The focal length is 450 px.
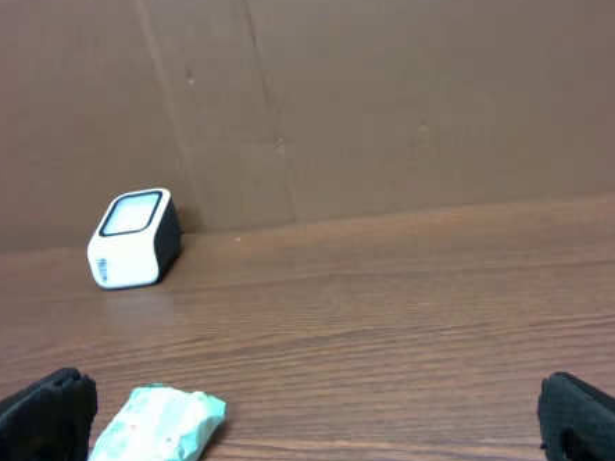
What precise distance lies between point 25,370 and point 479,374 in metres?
0.434

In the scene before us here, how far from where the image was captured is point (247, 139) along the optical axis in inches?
24.76

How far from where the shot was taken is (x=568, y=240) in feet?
1.554

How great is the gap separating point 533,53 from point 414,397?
42.2cm

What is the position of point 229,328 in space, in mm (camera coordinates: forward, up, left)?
(456, -98, 78)

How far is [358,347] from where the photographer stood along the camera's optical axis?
0.389 m

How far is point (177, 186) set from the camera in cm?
68.7

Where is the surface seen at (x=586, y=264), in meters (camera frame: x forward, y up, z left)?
(0.428, -0.033, -0.273)

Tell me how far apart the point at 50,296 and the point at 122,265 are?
0.125 metres

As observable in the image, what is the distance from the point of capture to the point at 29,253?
773 millimetres

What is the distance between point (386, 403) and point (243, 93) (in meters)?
0.437

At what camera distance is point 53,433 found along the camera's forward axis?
0.084 metres

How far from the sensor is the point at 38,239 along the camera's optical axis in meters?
0.797

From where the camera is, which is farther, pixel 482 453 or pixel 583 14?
pixel 583 14

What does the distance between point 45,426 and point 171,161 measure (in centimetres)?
62.2

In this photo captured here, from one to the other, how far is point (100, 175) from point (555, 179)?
25.88 inches

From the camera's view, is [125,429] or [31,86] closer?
[125,429]

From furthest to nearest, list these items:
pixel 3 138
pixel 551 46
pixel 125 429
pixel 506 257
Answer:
pixel 3 138 > pixel 551 46 > pixel 506 257 > pixel 125 429

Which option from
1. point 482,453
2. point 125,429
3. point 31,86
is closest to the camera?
point 482,453

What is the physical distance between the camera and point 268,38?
0.564 metres

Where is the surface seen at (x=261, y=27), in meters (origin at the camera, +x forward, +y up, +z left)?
(0.560, 0.253, 0.057)

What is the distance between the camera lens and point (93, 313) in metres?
0.541

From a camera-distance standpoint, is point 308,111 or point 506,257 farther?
point 308,111
